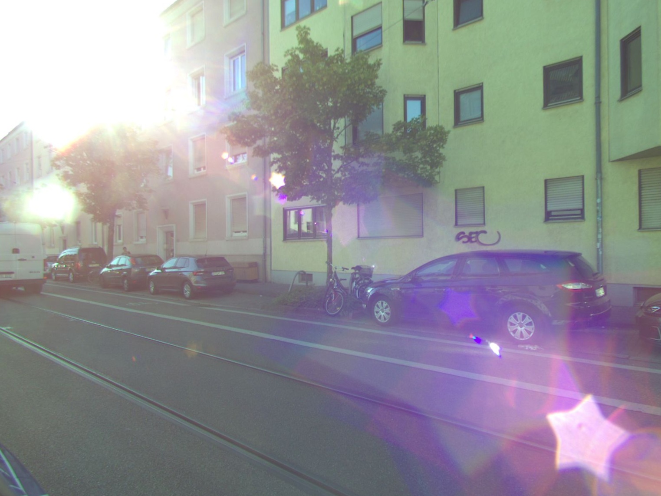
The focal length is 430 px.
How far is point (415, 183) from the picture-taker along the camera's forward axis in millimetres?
11270

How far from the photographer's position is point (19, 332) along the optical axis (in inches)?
337

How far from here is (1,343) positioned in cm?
747

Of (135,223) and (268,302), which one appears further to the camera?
(135,223)

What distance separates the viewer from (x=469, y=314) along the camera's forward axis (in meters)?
7.59

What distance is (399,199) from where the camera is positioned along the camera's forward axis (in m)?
13.4

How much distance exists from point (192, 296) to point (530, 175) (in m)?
10.9

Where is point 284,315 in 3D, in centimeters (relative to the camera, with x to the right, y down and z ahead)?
(-112, 162, 1078)

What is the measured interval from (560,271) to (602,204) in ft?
13.1

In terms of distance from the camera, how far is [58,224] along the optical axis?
31.4m

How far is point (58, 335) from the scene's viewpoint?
796cm

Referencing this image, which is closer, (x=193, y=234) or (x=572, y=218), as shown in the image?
(x=572, y=218)

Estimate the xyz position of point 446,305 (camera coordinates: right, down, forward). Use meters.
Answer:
(2.09, 1.00, 7.72)

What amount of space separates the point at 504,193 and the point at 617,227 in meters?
2.68

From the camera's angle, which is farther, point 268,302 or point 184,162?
point 184,162

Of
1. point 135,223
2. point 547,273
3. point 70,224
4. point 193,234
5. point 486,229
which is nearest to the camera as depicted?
point 547,273

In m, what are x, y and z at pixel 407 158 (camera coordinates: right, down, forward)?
(2.22, -2.49, 12.31)

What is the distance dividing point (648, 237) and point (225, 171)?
16.2 metres

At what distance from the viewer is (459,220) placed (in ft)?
39.3

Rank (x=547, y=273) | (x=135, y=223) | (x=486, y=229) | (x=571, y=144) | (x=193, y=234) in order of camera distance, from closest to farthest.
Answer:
(x=547, y=273) → (x=571, y=144) → (x=486, y=229) → (x=193, y=234) → (x=135, y=223)

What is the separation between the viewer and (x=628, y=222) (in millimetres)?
9179

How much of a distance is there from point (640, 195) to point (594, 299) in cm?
421

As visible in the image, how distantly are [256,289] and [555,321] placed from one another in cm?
1129
